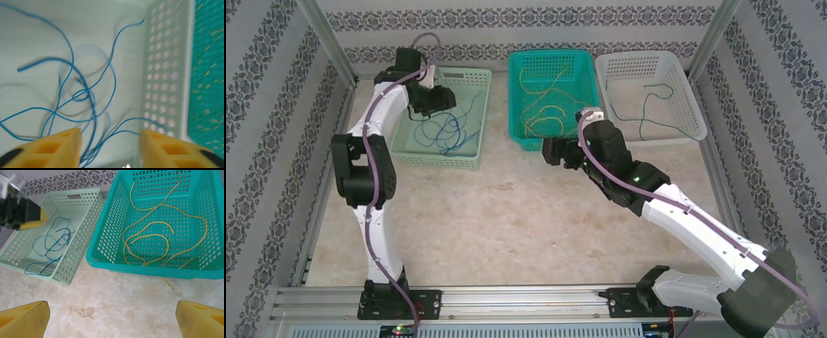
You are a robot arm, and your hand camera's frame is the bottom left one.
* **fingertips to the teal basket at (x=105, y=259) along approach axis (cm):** 23
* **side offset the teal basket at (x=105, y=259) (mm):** 16 to the left
